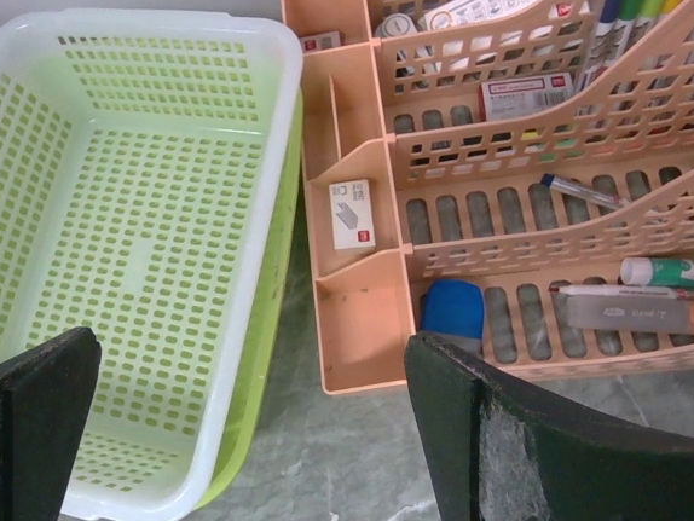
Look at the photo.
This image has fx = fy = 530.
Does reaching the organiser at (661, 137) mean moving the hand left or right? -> Right
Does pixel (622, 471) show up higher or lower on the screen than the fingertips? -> Lower
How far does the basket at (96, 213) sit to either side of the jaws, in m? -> 0.154 metres left
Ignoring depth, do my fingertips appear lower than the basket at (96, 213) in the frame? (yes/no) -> Yes
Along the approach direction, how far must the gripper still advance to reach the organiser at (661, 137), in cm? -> 23.9 centimetres
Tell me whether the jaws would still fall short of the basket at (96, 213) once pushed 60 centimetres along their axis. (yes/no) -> No
